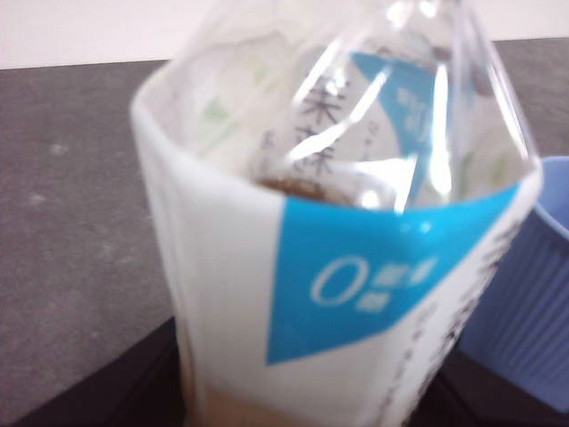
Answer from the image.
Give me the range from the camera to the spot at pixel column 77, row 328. Approximately 22.8 cm
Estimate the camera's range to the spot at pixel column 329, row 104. Approximately 22.1 cm
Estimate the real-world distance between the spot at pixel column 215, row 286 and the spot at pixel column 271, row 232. Approximately 2.2 cm
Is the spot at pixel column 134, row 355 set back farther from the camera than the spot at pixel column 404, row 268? No
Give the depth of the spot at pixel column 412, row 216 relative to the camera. Approximately 13.7 cm
